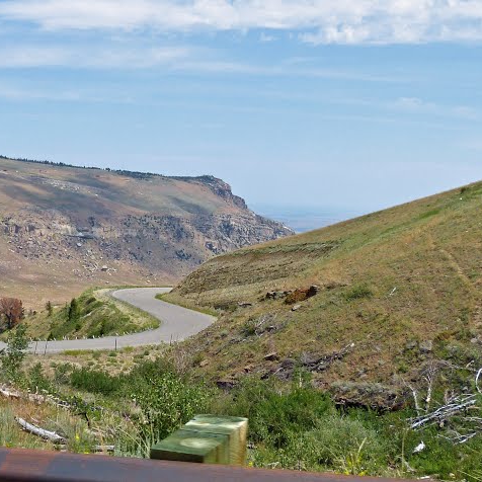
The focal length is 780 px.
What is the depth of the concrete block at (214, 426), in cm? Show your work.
Edge pixels: (184, 428), (248, 428)
Real span ≈ 25.4 cm
Span in the image = 248 − 184 = 64 px
Depth = focal length × real span / span in the image = 780 × 25.4 / 64 = 309.6 cm
